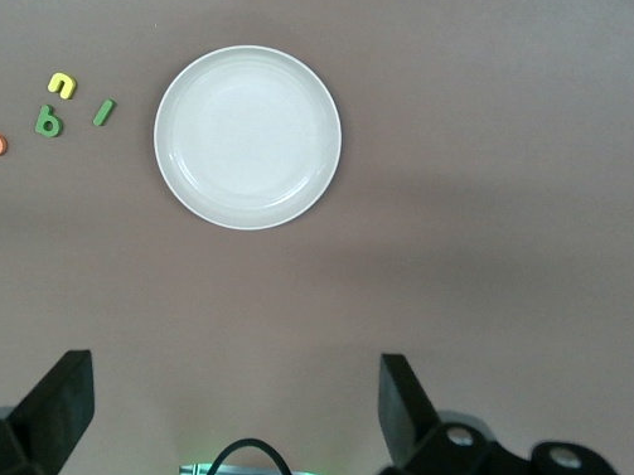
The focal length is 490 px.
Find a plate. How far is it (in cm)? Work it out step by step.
Pixel: (248, 137)
Endpoints: (154, 137), (340, 137)
Span in the image = 340 - 154 = 186 px
True span: about 19.9 cm
Depth = focal length * true span / span in the image = 490 * 19.9 / 186 = 52.4 cm
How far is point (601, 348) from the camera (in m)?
0.61
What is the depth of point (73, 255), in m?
0.58
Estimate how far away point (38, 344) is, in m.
0.61
